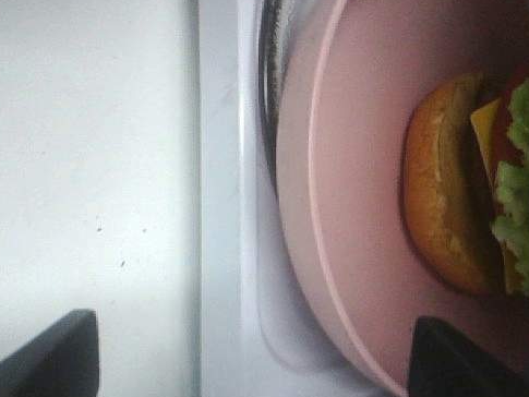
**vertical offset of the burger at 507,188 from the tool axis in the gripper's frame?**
1.1 centimetres up.

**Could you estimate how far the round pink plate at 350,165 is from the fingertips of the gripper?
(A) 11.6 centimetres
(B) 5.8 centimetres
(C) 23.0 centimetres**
A

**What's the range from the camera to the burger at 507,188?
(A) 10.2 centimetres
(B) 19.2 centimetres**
B

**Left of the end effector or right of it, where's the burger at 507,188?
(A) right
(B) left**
A

